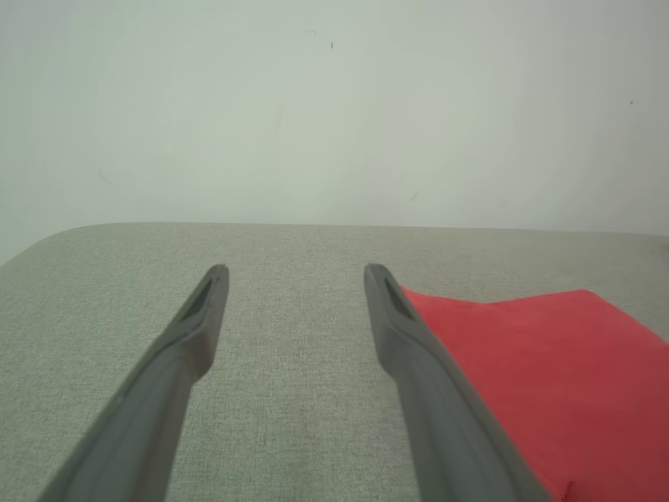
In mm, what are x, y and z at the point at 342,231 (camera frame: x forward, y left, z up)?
(467, -10, 26)

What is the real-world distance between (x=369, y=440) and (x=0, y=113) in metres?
0.758

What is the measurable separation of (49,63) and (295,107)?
1.344ft

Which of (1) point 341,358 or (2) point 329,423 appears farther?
(1) point 341,358

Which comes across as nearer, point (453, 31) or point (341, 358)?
point (341, 358)

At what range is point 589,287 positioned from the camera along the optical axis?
38.9cm

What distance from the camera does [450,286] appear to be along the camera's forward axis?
0.358 m

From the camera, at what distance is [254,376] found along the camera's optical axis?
0.768 ft

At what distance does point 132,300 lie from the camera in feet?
0.957

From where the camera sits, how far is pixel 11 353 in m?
0.227

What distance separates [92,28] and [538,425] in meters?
0.733

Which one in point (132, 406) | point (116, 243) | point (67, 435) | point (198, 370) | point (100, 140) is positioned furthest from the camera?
point (100, 140)

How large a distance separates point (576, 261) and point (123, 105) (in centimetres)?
71.3

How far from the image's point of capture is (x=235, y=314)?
28.6 centimetres

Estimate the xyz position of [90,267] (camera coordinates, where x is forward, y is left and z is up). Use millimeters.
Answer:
(341, 269, -17)

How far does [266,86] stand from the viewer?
1.865ft

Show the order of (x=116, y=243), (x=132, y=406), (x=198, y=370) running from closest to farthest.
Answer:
(x=132, y=406), (x=198, y=370), (x=116, y=243)

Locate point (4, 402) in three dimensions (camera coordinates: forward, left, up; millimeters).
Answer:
(191, 222, -103)

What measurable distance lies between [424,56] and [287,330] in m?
0.535

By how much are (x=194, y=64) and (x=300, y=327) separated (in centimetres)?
49.2

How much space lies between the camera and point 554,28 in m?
0.605

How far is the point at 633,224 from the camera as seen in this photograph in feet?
2.596

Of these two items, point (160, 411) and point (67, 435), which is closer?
point (160, 411)
